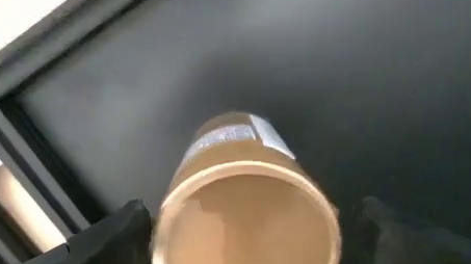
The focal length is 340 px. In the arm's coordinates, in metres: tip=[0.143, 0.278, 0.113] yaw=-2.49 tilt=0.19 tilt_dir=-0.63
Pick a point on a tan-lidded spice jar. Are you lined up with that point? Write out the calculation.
Tan-lidded spice jar: pixel (245, 238)
Where the gripper would land: (253, 217)
Error right in the picture: about -0.002 m
Error up in the picture: about -0.008 m
Picture right, in the arm's axes = (cos(yaw), sin(yaw)) = (cos(-2.49), sin(-2.49)) = (-0.795, -0.606)
Picture up, in the arm's axes = (-sin(yaw), cos(yaw)) = (0.606, -0.795)
Move = error right * picture right + error up * picture up = -0.002 * (-0.795, -0.606) + (-0.008) * (0.606, -0.795) = (-0.003, 0.008) m
Goal = tip + move = (0.143, 0.278) + (-0.003, 0.008) = (0.140, 0.286) m
Distance to move = sqrt((-0.003)^2 + 0.008^2) = 0.009 m
Lined up (within 0.02 m)? 0.009 < 0.02, so yes
